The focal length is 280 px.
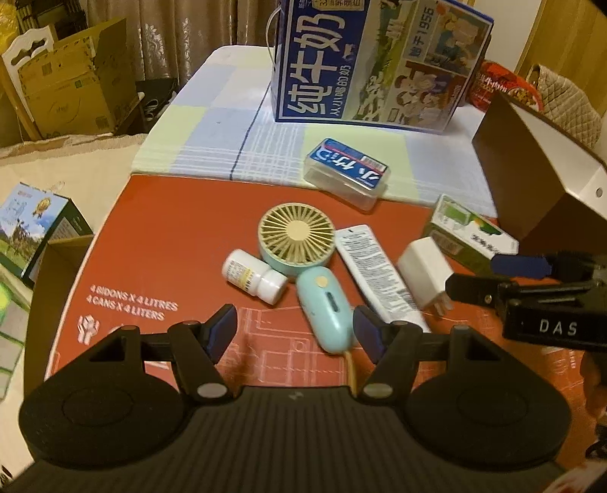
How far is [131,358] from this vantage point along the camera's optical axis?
0.222 feet

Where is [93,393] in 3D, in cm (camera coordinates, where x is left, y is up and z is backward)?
(4.9, -3.7, -4.8)

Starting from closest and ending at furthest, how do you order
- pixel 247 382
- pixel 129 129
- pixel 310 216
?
1. pixel 247 382
2. pixel 310 216
3. pixel 129 129

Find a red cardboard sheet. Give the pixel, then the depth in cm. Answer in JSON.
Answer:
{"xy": [171, 235], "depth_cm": 25.3}

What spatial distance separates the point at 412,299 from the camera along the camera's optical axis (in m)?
0.219

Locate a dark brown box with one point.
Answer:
(539, 182)

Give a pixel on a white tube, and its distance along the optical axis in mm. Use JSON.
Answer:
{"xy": [376, 267], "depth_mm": 245}

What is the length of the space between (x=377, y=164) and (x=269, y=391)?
27.4 centimetres

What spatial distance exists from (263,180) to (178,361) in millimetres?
249

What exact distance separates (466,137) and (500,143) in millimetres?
111

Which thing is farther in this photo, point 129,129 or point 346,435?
point 129,129

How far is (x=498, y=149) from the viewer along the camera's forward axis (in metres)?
0.320

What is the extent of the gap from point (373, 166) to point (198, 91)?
0.315 metres

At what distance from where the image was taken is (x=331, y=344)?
0.188 meters

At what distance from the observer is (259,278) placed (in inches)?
8.23

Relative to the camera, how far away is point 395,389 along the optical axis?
60 millimetres

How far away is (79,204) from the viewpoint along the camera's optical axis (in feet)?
1.885

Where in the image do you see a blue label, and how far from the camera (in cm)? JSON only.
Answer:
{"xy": [347, 173], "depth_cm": 27.3}

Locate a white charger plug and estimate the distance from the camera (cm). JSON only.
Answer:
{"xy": [427, 271], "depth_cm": 21.3}

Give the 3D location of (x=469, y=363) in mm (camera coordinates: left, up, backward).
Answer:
(-49, -35, -63)

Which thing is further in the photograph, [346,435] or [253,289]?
[253,289]

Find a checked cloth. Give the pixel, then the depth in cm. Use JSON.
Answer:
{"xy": [235, 125], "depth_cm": 35.1}

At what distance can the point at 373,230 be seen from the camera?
28.1 centimetres
